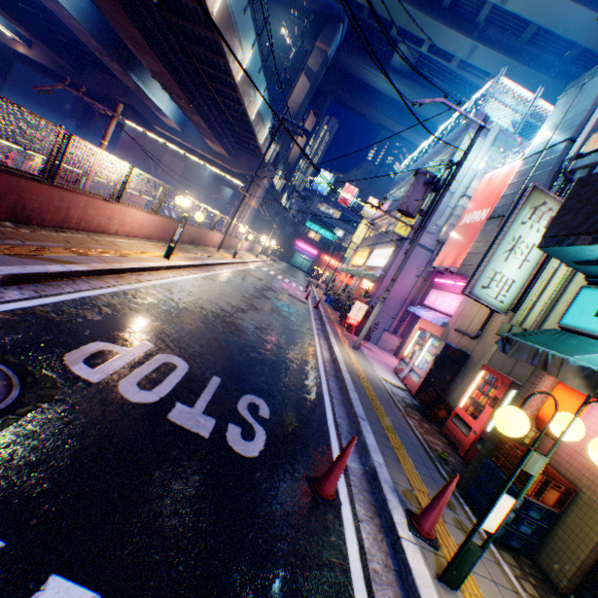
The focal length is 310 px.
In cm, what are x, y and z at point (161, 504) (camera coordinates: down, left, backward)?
(180, 120, -272)

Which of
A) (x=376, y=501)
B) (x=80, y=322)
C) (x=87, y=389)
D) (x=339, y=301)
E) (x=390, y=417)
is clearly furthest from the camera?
(x=339, y=301)

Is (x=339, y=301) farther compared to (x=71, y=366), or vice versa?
(x=339, y=301)

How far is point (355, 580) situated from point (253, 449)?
5.64 feet

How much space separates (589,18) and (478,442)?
89.1 feet

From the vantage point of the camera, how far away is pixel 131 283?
7.54m

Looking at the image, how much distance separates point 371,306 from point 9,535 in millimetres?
15213

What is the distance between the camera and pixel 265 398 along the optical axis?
5487 mm

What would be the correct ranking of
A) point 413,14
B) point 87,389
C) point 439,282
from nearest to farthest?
point 87,389 → point 439,282 → point 413,14

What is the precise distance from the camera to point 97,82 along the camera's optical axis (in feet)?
105

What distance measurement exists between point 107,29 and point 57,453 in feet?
85.4

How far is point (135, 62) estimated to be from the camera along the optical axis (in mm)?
22396

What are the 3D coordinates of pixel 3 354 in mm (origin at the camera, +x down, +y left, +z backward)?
(612, 3246, -3427)

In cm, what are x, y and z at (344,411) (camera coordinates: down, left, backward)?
(242, -98, -663)

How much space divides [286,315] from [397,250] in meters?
7.68

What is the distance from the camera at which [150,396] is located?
399cm

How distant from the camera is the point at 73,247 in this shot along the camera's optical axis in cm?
719

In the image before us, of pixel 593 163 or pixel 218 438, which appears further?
pixel 593 163

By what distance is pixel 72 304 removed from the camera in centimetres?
518

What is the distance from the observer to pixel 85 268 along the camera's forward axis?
6.33m

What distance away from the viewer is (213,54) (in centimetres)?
1628

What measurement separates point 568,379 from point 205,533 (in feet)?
14.5

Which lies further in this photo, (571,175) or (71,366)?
(571,175)
